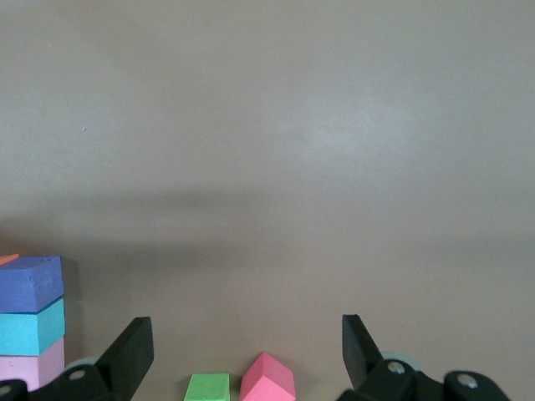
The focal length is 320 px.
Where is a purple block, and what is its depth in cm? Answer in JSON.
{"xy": [30, 279], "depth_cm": 43.5}
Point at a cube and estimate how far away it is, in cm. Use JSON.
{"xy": [268, 380], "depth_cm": 45.6}
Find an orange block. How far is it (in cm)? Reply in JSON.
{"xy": [4, 259], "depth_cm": 47.1}
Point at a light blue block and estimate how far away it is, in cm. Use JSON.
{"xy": [27, 333], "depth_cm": 44.4}
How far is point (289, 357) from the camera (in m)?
0.511
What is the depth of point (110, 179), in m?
0.476
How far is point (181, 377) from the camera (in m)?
0.515
